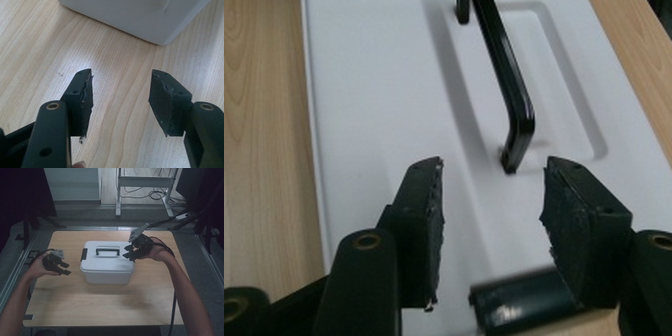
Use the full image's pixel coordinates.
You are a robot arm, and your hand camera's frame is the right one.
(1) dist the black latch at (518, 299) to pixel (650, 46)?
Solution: about 40.2 centimetres
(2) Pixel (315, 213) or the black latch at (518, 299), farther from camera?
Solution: pixel (315, 213)
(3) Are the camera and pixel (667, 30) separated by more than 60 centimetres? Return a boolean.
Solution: true
